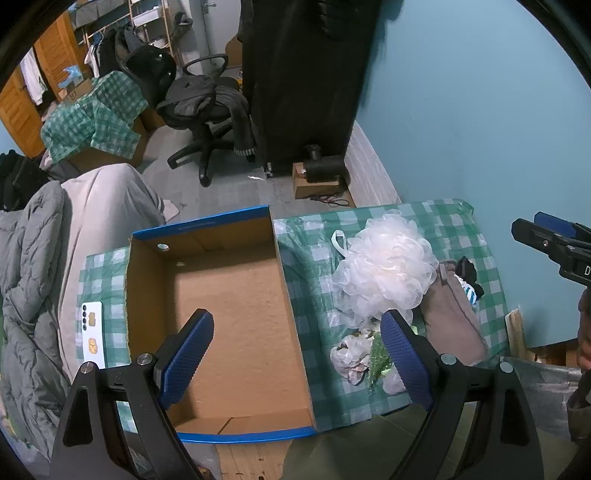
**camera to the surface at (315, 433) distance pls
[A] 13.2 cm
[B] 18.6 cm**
B

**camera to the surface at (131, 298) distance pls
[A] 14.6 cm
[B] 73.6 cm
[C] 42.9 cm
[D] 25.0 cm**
D

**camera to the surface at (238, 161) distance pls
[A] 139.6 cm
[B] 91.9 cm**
A

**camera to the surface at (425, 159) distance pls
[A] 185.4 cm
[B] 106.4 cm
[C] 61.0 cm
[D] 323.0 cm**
C

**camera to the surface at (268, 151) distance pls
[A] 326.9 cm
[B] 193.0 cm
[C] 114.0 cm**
C

